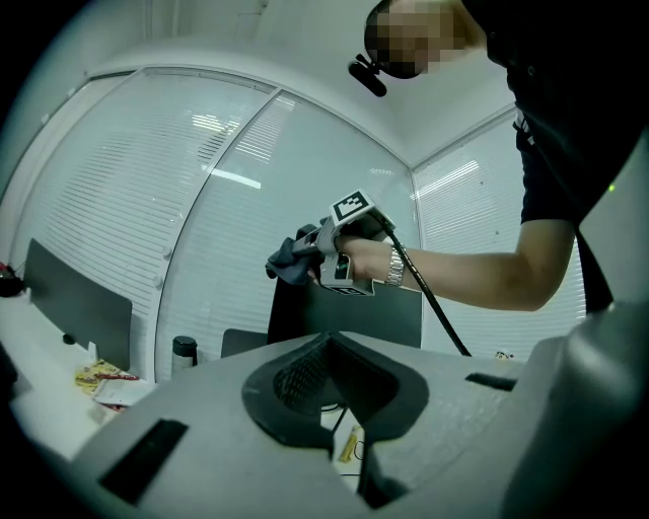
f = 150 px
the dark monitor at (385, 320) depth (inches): 19.1
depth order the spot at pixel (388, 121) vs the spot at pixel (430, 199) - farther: spot at pixel (388, 121)
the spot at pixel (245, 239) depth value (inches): 19.8
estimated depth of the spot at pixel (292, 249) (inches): 12.3
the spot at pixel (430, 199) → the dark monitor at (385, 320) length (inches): 41.8
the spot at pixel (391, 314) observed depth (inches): 19.9
